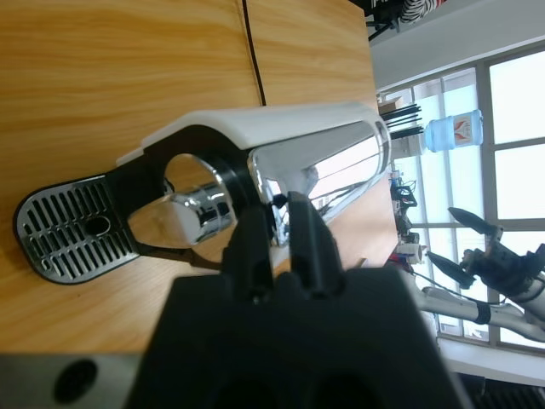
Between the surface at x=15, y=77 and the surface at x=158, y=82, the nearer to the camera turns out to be the surface at x=15, y=77.
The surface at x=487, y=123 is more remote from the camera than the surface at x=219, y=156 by 174.7 cm.
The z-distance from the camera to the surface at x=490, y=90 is 178.6 cm.
